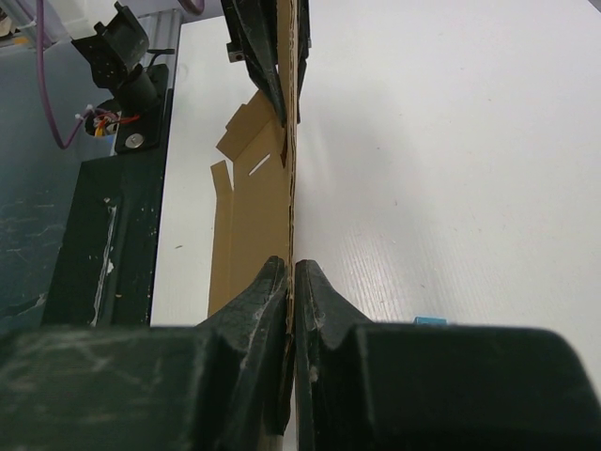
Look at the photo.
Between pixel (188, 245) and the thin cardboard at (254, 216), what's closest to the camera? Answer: Comparing pixel (188, 245) with the thin cardboard at (254, 216), the nearer to the camera is the thin cardboard at (254, 216).
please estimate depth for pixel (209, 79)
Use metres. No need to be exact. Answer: From the lens, pixel (209, 79) is about 0.63 m away.
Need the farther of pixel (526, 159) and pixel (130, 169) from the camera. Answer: Of pixel (526, 159) and pixel (130, 169), the more remote from the camera is pixel (130, 169).
